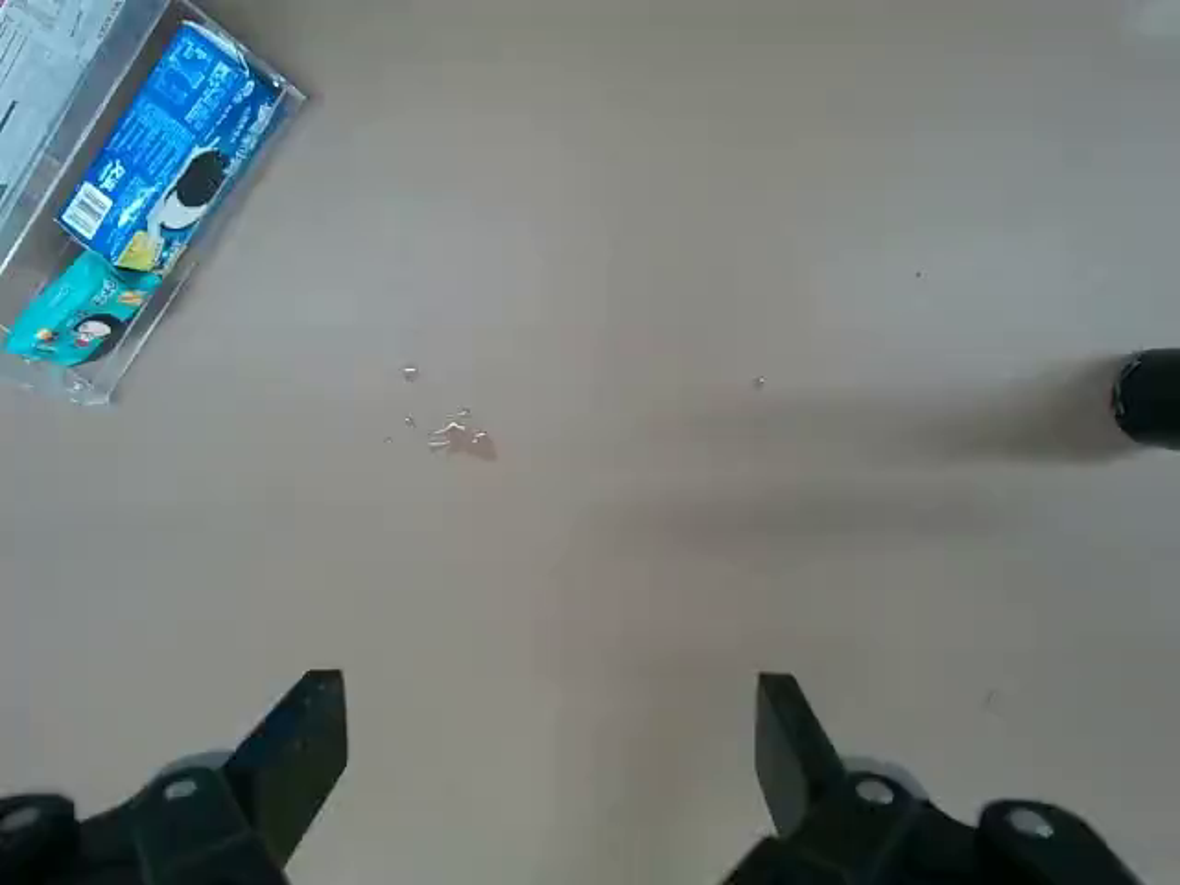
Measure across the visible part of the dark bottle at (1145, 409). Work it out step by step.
Real span: about 8.1 cm
Edge pixels: (1145, 351), (1145, 445)
Span in the image = 445 - 351 = 94 px
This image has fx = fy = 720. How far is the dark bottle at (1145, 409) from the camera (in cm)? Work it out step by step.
Distance = focal length * real span / span in the image = 720 * 8.1 / 94 = 62.0 cm
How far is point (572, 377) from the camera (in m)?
0.615
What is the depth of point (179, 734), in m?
0.659
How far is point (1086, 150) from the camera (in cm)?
59.3
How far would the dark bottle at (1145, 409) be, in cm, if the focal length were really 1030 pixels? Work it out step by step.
Distance = focal length * real span / span in the image = 1030 * 8.1 / 94 = 88.8 cm
